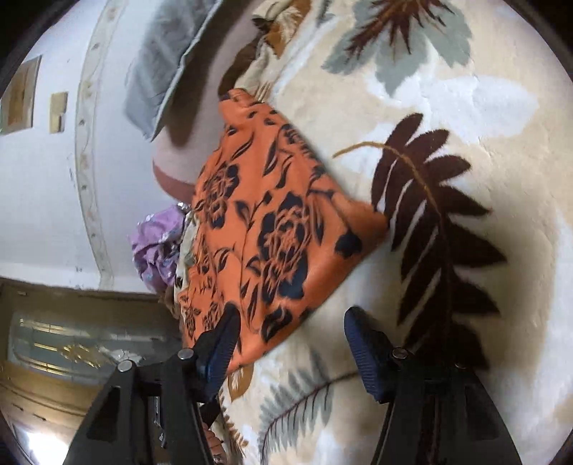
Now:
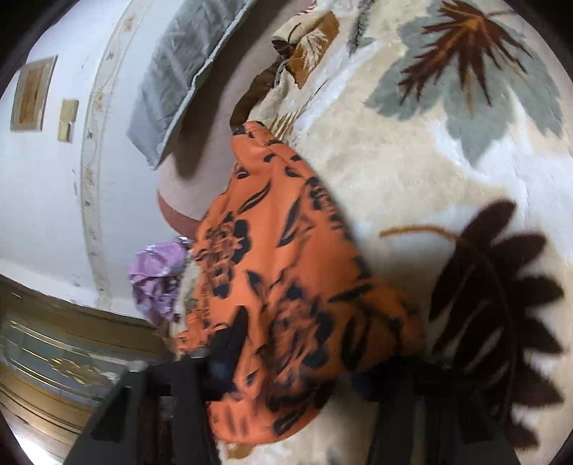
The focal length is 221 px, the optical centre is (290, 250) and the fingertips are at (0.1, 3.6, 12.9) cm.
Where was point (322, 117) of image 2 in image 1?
[292, 80]
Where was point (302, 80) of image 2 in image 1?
[280, 51]
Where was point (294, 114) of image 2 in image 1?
[272, 81]
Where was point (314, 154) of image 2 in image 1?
[287, 108]
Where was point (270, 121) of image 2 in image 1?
[253, 88]
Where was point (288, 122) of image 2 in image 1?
[268, 88]
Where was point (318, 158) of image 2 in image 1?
[289, 111]
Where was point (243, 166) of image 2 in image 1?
[232, 124]
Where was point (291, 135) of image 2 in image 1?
[270, 97]
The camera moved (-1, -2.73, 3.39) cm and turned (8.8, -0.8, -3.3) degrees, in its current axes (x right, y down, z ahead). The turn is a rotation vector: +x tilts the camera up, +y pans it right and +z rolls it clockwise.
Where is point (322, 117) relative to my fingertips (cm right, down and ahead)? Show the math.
Match in image 1: (292, 80)
Lens distortion: large, but it has little effect on this depth
Corrected for the turn = (292, 80) rotated by (-8.8, 0.8, 3.3) degrees = (303, 129)
Parallax in x = 303 - 322 = -19 px
Pixels from centre = 303 - 290 = 13 px
Depth = (focal length * move right - pixels from centre * move ahead) / parallax = (221 * (-1) - 13 * 3.39) / (-19) = (-221 - 44.07) / (-19) = -265.07 / (-19) = 14.0 cm
Right of the camera ~ 2.4 cm
Down from the camera ~ -9.8 cm
Offset = (right, down, depth) - fingertips = (2.4, -9.8, 14.0) - (0.1, 3.6, 12.9) = (2.3, -13.4, 1.1) cm
Between the fingers? no
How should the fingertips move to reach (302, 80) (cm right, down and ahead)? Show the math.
Match in image 1: (280, 51)
Lens distortion: too large to triangulate
Depth by eye ~ 20.8 cm
Right of the camera ~ 1.5 cm
Down from the camera ~ -20.5 cm
Offset = (right, down, depth) - fingertips = (1.5, -20.5, 20.8) - (0.1, 3.6, 12.9) = (1.4, -24.1, 7.9) cm
Between the fingers? no
